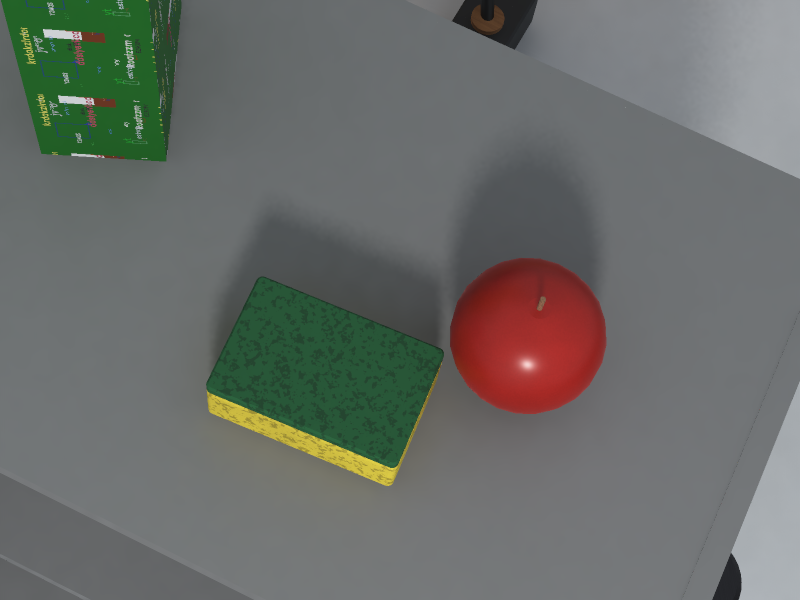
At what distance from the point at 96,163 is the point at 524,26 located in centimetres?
65.6

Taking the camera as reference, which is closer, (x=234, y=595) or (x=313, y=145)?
(x=313, y=145)

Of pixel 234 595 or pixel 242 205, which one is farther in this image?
pixel 234 595

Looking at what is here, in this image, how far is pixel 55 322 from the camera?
2.448ft

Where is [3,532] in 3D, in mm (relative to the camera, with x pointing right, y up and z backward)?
(-232, -136, -937)

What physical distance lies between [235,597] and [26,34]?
387 millimetres

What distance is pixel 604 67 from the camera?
138.0 cm

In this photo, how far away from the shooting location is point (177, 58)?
2.646ft

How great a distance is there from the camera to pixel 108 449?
725 mm

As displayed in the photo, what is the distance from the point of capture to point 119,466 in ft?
2.37

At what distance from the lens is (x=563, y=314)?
698 mm

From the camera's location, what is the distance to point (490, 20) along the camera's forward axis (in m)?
1.33

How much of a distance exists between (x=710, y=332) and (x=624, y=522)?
10.6cm

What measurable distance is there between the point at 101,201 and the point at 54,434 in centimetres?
11.9

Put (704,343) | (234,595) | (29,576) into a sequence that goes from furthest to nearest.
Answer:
1. (29,576)
2. (234,595)
3. (704,343)

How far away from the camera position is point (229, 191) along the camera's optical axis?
780mm

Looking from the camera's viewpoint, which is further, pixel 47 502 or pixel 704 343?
pixel 47 502

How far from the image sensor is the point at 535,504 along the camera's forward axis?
0.73 metres

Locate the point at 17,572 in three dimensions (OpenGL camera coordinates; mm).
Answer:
(-276, -197, -1158)

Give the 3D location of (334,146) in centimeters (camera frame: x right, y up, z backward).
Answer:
(-3.2, 7.6, -79.4)

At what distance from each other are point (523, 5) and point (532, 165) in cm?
57.2

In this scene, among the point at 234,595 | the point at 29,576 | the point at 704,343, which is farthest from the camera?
the point at 29,576

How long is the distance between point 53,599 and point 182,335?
47.4 centimetres
